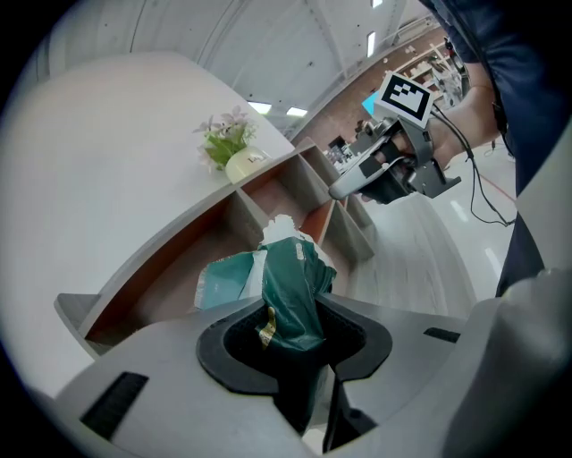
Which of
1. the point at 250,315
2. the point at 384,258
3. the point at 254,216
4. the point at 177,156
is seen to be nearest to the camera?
the point at 250,315

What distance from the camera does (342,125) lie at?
12.195 feet

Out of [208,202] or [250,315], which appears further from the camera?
[208,202]

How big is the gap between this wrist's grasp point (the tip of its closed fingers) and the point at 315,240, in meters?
0.24

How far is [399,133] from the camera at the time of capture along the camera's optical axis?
0.12 metres

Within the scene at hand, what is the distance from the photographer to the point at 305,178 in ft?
1.58

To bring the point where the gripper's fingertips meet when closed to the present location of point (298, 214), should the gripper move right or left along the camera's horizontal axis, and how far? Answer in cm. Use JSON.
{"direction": "right", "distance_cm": 3.3}

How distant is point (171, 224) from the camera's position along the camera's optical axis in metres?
0.23

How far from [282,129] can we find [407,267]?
480.7cm

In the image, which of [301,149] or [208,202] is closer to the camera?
[208,202]

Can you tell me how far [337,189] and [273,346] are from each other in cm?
18.5

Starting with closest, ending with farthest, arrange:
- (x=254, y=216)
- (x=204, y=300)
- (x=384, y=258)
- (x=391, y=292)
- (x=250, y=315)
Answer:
(x=250, y=315), (x=204, y=300), (x=254, y=216), (x=391, y=292), (x=384, y=258)

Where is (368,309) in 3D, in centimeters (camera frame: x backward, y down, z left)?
(-7.0, 5.2, -5.1)

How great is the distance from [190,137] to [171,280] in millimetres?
423

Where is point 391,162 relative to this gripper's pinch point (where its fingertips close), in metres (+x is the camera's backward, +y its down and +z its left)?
(-0.025, -0.136, -0.120)

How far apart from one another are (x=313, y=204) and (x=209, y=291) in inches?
19.30

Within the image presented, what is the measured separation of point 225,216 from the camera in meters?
0.29

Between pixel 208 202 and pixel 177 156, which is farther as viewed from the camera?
pixel 177 156

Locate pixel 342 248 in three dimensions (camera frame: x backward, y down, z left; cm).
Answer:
(-60.6, 9.5, -25.5)

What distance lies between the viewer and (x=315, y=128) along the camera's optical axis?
13.271 feet

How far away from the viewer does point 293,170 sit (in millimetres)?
477

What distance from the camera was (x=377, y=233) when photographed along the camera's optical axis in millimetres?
639

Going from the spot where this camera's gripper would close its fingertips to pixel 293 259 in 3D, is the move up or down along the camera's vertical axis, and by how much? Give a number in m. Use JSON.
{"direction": "up", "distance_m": 0.029}

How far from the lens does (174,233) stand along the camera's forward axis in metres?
0.14

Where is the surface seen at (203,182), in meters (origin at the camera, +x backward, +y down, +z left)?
(-0.317, -0.121, 0.227)

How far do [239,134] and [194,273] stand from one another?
326mm

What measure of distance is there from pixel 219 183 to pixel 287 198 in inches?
10.04
